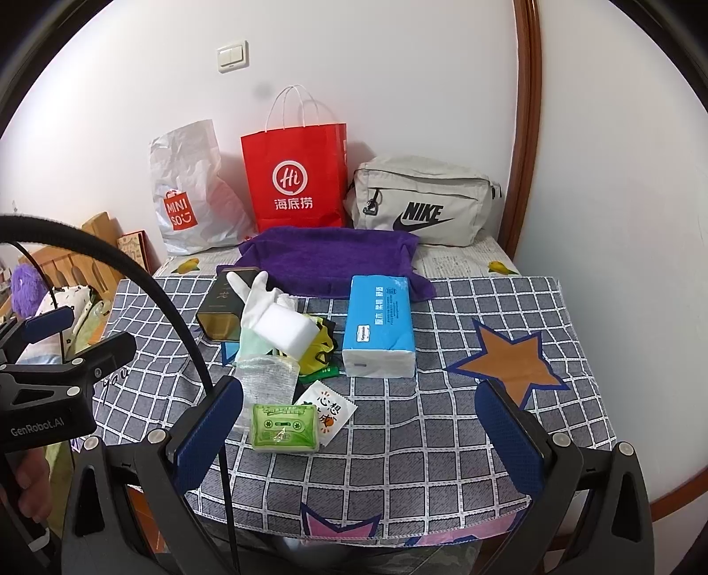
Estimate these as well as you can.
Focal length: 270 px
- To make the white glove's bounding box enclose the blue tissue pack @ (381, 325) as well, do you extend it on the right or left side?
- right
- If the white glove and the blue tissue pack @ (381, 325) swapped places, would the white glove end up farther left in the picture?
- no
